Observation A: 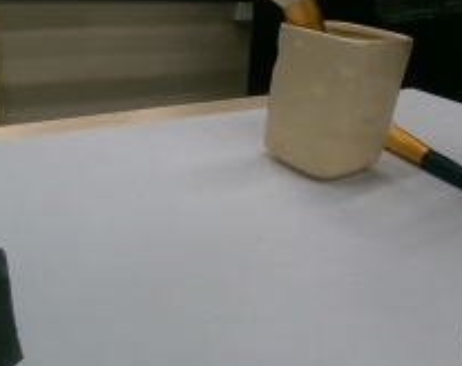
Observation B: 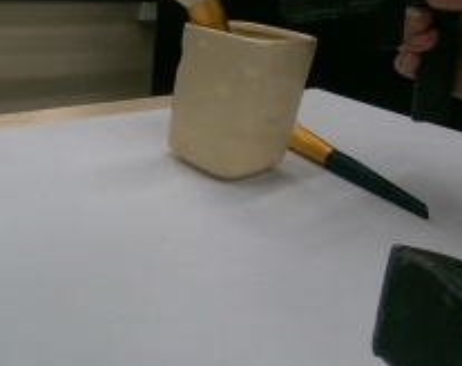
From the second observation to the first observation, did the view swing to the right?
No
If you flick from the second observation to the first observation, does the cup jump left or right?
Right
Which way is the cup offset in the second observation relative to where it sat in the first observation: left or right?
Left
